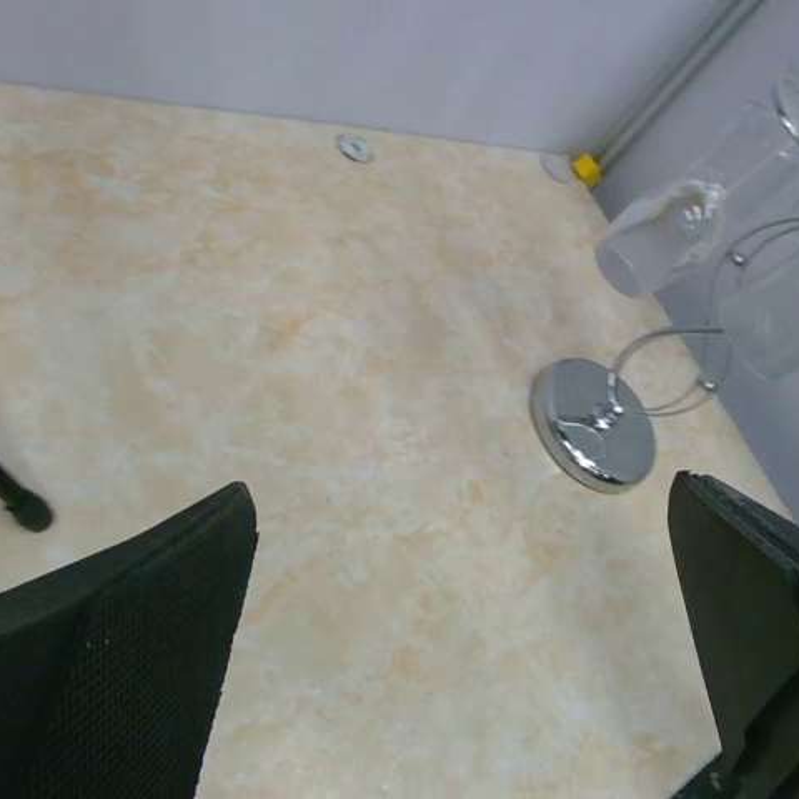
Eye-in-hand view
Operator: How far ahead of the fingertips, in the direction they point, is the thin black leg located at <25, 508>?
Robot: The thin black leg located at <25, 508> is 126 millimetres ahead.
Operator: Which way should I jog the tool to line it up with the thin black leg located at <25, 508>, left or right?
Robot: Going by the photo, left.
